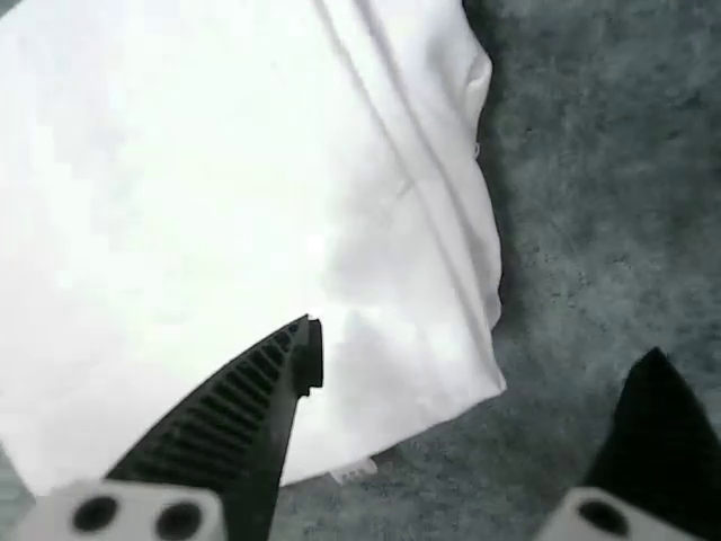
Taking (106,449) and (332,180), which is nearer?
(332,180)

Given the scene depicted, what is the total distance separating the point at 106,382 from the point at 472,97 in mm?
166

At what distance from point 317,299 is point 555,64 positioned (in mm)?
91

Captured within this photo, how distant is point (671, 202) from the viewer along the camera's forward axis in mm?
134

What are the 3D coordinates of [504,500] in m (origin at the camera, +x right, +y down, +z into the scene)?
(0.054, 0.085, 0.184)

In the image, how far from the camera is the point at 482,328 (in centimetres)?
14.3

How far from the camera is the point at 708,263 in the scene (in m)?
0.138

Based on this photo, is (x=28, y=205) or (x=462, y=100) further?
(x=28, y=205)

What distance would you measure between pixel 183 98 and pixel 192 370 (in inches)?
3.70

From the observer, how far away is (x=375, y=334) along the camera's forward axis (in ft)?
0.511

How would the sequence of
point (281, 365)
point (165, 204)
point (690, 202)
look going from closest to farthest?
1. point (281, 365)
2. point (690, 202)
3. point (165, 204)

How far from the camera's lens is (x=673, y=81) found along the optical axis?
0.403 feet

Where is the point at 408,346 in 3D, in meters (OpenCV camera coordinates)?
(0.016, 0.025, 0.154)

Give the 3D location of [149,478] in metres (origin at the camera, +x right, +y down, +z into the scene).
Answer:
(-0.032, 0.034, 0.081)

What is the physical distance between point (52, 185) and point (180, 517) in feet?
0.438

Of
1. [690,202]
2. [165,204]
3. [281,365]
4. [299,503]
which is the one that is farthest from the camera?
[299,503]

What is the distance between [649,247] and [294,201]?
9.9 centimetres

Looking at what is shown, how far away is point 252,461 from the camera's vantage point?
86 millimetres

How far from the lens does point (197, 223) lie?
16.1 cm

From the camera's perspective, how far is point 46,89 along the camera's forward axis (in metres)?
0.153

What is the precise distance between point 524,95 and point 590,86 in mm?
16

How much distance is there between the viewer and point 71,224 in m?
0.171
